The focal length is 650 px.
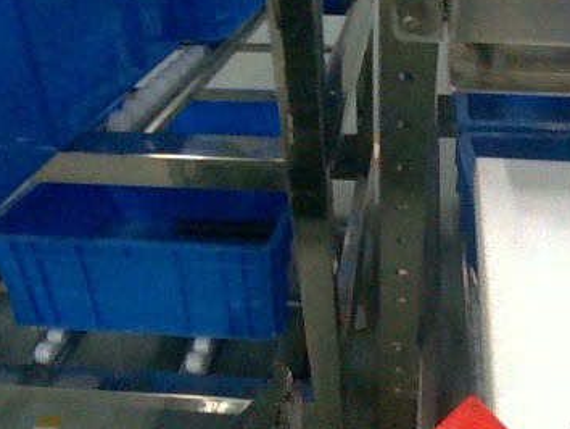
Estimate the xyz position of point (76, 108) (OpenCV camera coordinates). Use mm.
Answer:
(-194, -99, 652)

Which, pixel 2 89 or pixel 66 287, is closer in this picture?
pixel 2 89

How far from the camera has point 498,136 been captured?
971mm

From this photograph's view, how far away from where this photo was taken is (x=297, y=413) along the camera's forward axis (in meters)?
0.076

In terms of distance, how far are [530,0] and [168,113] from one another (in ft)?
1.649

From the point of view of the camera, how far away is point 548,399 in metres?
0.325

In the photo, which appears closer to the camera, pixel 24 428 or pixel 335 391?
pixel 335 391

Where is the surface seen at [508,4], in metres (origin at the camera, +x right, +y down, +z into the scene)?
(0.129, -0.122, 0.363)

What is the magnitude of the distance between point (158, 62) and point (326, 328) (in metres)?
0.385

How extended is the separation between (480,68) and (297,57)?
0.170 m

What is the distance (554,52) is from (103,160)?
417mm

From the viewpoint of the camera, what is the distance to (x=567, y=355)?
345 millimetres

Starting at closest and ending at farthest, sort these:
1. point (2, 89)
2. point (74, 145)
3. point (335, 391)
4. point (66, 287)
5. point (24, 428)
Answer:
point (2, 89) < point (74, 145) < point (335, 391) < point (66, 287) < point (24, 428)

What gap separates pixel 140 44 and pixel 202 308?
380 mm

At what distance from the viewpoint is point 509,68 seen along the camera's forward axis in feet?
1.344

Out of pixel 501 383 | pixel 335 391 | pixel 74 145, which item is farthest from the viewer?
pixel 335 391

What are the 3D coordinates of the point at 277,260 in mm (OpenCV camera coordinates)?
(-7, 66, 918)

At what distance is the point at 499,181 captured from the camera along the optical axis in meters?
0.464

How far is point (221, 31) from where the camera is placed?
0.924 m

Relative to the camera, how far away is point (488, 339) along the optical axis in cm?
36.0

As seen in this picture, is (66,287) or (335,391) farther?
(66,287)

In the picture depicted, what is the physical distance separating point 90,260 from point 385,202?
479 mm

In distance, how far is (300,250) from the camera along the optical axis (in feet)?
2.242
